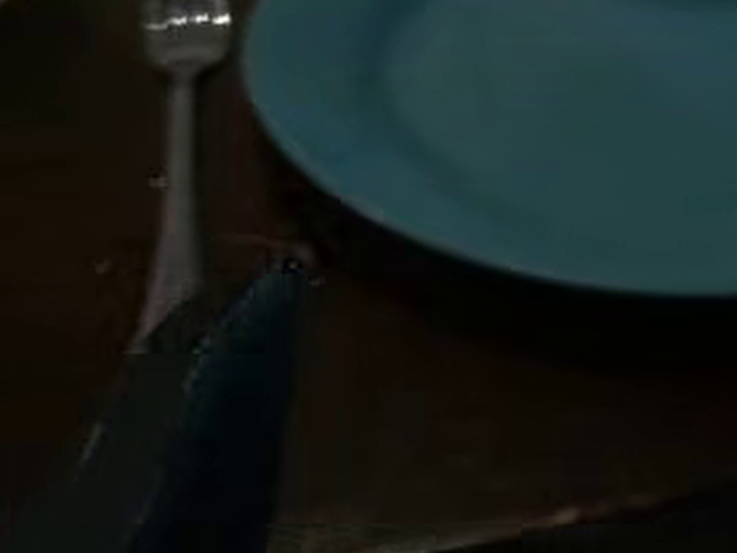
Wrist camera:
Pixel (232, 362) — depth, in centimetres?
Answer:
roughly 8.9 cm
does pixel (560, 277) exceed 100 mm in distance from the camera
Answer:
yes
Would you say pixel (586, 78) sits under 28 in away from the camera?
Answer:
yes
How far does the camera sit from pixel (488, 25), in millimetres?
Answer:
roughly 315 mm
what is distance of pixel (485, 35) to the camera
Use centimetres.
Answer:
roughly 31.1 cm
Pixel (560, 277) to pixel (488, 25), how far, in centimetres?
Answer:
roughly 12.6 cm
